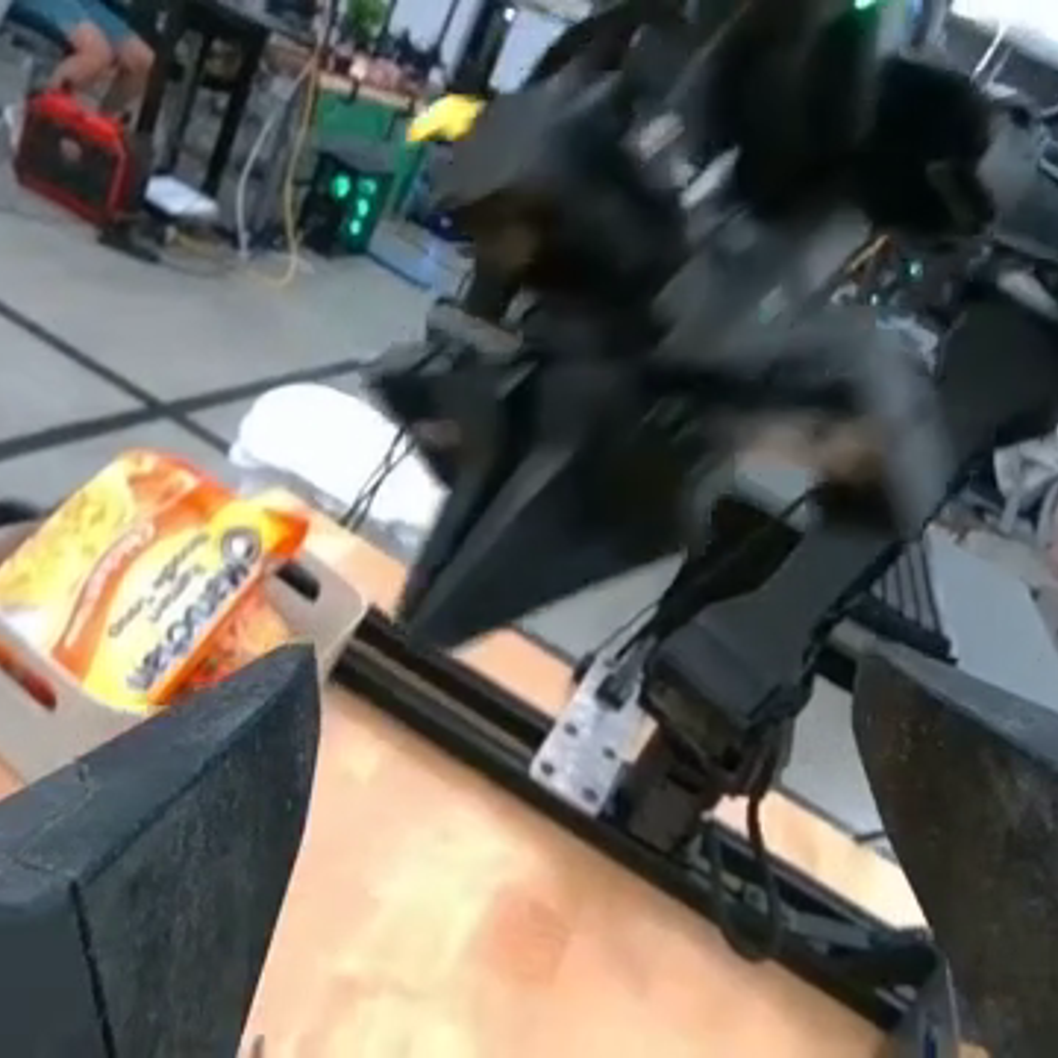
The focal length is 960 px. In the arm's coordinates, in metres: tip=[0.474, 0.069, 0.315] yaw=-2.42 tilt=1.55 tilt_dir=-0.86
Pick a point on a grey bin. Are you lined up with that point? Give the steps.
Grey bin: pixel (4, 695)
Going straight down, the gripper lands: below the image
Error right in the image ≈ -0.150 m
Error up in the image ≈ 0.278 m
Image right, in the arm's axes = (cos(yaw), sin(yaw)) = (cos(-2.42), sin(-2.42)) = (-0.751, -0.661)
Image up, in the arm's axes = (-sin(yaw), cos(yaw)) = (0.661, -0.751)
Move = error right × image right + error up × image up = -0.150 × (-0.751, -0.661) + 0.278 × (0.661, -0.751) = (0.296, -0.110) m
New position = tip + move = (0.474, 0.069) + (0.296, -0.110) = (0.770, -0.041) m
Length of the move = √(0.296² + (-0.110)²) = 0.316 m
Lined up (within 0.02 m)? 0.316 ≥ 0.02, so no
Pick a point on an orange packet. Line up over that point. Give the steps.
Orange packet: pixel (148, 574)
Going straight down, the gripper lands: below the image
Error right in the image ≈ -0.115 m
Error up in the image ≈ 0.318 m
Image right, in the arm's axes = (cos(yaw), sin(yaw)) = (cos(-2.42), sin(-2.42)) = (-0.751, -0.661)
Image up, in the arm's axes = (-sin(yaw), cos(yaw)) = (0.661, -0.751)
Move = error right × image right + error up × image up = -0.115 × (-0.751, -0.661) + 0.318 × (0.661, -0.751) = (0.297, -0.163) m
New position = tip + move = (0.474, 0.069) + (0.297, -0.163) = (0.771, -0.094) m
Length of the move = √(0.297² + (-0.163)²) = 0.339 m
Lined up before the move (within 0.02 m)? 0.339 ≥ 0.02, so no
